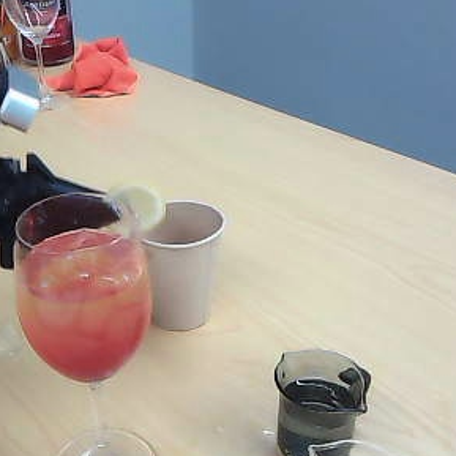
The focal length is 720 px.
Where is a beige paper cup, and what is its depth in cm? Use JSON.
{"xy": [174, 297], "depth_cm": 59.1}
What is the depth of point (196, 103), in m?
1.037
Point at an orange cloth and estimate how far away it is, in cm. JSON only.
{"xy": [100, 70], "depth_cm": 107.7}
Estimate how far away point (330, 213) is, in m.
0.759
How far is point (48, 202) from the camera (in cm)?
46.7
